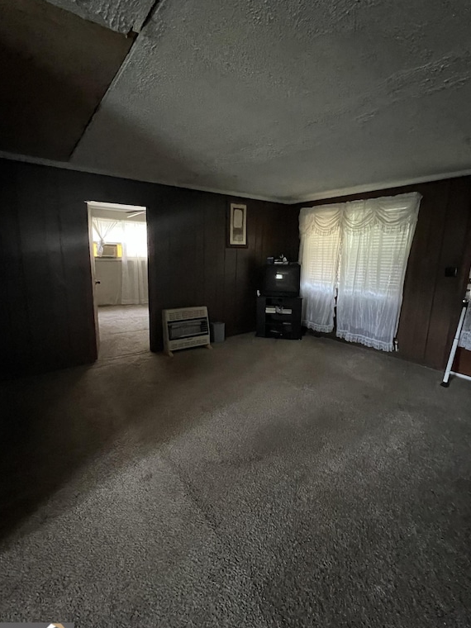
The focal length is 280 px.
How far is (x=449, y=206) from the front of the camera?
3108 mm

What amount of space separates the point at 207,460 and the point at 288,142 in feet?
8.18

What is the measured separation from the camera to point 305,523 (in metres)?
1.47

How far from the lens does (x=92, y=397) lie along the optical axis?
2.62m

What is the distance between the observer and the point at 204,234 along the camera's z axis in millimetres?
4082

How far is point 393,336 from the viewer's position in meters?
3.74

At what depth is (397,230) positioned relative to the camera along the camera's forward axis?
3505 millimetres

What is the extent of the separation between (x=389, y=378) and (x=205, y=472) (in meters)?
2.38

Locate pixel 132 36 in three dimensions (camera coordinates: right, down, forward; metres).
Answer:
(-0.44, -1.17, 1.12)

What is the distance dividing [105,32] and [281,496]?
240 centimetres

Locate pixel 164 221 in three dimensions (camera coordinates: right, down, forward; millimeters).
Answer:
(-958, -1252, 3678)

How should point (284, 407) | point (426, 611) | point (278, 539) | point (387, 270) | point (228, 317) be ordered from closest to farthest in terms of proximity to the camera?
1. point (426, 611)
2. point (278, 539)
3. point (284, 407)
4. point (387, 270)
5. point (228, 317)

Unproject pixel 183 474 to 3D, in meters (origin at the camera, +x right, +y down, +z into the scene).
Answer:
(-0.33, 1.00, 1.75)

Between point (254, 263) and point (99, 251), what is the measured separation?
164 inches

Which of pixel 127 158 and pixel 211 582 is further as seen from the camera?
pixel 127 158

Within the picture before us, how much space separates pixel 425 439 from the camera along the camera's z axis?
7.05 feet

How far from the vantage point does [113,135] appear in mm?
2108

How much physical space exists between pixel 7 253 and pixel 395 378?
4.35 meters

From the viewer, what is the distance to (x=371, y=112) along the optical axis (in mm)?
1711

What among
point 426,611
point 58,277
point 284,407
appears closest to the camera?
point 426,611

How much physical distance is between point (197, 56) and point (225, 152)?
1.29 metres

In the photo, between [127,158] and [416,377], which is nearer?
[127,158]

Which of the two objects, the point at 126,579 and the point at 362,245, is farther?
the point at 362,245
